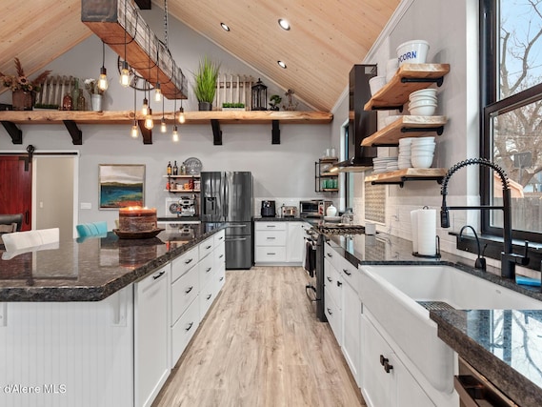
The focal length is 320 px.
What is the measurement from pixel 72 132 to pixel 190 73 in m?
2.51

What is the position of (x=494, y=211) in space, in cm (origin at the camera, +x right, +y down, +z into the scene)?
(122, 4, 172)

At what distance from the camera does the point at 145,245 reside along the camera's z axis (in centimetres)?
210

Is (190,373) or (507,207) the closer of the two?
(507,207)

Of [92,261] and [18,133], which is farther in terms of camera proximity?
[18,133]

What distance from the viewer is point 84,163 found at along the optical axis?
6.38 meters

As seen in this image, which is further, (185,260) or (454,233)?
(185,260)

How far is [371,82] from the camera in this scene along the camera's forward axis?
8.20ft

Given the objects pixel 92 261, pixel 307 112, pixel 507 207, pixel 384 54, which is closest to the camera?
pixel 507 207

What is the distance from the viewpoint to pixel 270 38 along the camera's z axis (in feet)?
14.6

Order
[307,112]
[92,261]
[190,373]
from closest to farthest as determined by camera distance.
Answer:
[92,261], [190,373], [307,112]

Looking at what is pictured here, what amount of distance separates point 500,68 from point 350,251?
1.30 metres

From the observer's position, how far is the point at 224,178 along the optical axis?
18.2ft

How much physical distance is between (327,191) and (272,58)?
8.08ft

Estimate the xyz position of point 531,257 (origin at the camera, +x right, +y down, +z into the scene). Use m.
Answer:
(1.02, 0.21, 1.25)

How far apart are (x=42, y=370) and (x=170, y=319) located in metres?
0.75

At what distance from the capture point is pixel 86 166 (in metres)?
6.38

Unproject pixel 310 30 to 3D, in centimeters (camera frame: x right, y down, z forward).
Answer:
(45, -197, 364)

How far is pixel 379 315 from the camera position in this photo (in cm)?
132

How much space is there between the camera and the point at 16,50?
5.45 meters

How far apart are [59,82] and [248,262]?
5141 mm

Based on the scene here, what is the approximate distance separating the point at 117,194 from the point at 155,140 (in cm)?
132

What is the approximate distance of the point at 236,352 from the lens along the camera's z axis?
253cm
